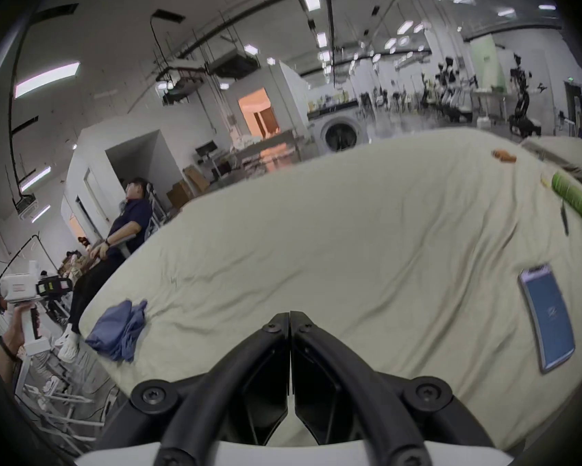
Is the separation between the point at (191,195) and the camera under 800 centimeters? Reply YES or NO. YES
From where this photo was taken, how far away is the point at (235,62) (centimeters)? around 414.7 centimeters
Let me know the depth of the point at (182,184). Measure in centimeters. around 504.4 centimeters
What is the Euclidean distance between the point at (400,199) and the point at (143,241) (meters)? around 1.837 meters
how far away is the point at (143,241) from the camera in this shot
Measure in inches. around 54.4 inches
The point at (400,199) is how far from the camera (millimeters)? around 409 millimeters
